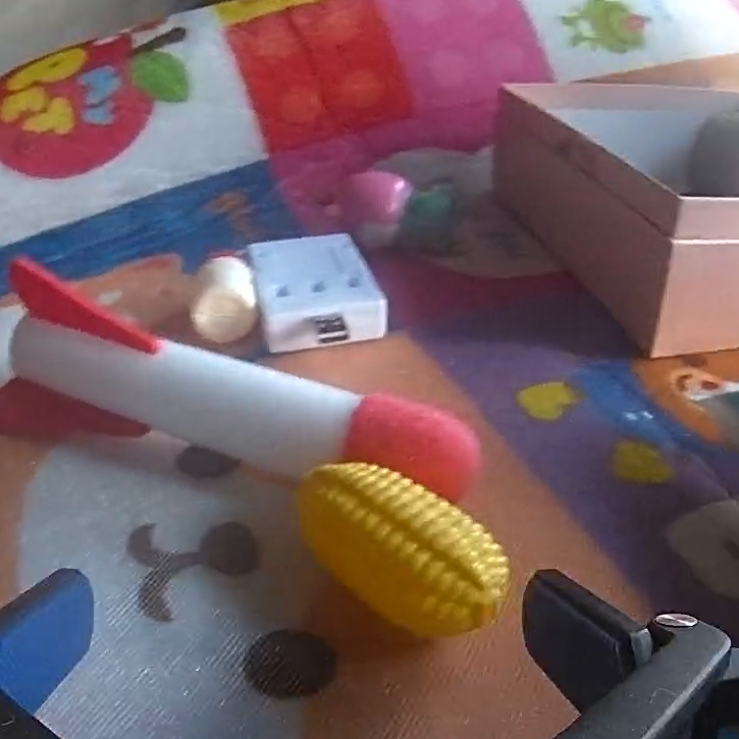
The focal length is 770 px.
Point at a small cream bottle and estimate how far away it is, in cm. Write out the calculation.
Location: (224, 310)
Edges: (189, 307), (256, 297)
Size in pixels = sqrt((256 - 189)^2 + (307 - 297)^2) = 68 px
True size ≈ 2.7 cm
Depth = focal length * true size / size in pixels = 770 * 2.7 / 68 = 30.6 cm
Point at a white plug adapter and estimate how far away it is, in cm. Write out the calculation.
Location: (318, 307)
Edges: (257, 301), (378, 281)
Size in pixels = sqrt((378 - 257)^2 + (301 - 281)^2) = 123 px
True size ≈ 5.1 cm
Depth = focal length * true size / size in pixels = 770 * 5.1 / 123 = 31.9 cm
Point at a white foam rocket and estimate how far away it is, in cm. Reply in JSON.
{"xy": [199, 385], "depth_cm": 23.7}
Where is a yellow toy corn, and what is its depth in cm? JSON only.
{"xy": [404, 558], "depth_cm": 16.9}
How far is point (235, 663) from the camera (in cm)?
18.0
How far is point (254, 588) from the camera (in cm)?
20.1
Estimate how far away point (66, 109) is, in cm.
43.5
